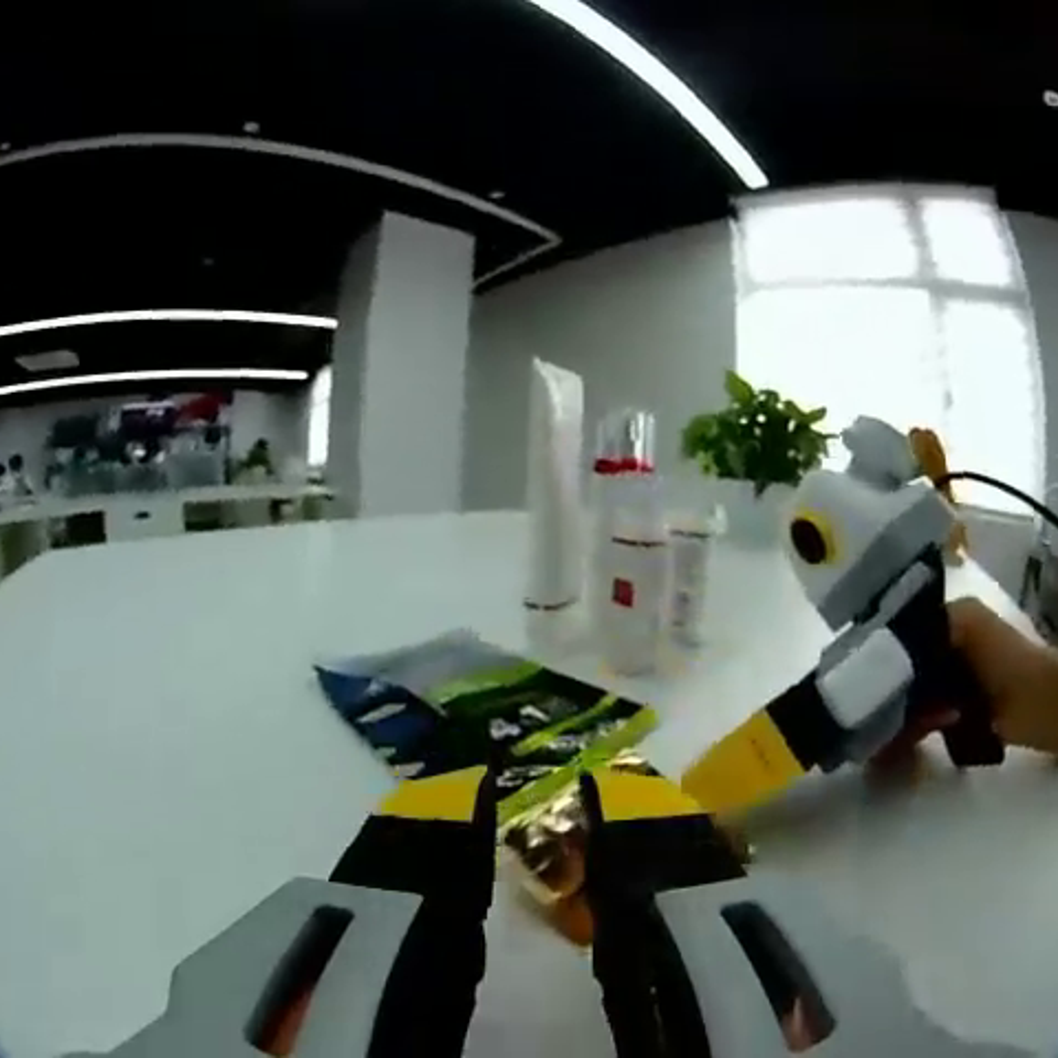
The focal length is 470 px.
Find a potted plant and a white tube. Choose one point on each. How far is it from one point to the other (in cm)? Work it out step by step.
Potted plant: pixel (761, 441), depth ≈ 87.4 cm
White tube: pixel (556, 391), depth ≈ 27.1 cm
Offset in the image plane ≈ 49.2 cm
Depth offset = 87.4 − 27.1 = 60.3 cm
Total distance = √(offset in the image plane² + depth offset²) = √(49.2² + 60.3²) = 77.8 cm
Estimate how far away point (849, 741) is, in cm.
11.8
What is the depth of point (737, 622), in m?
0.38
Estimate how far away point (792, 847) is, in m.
0.12
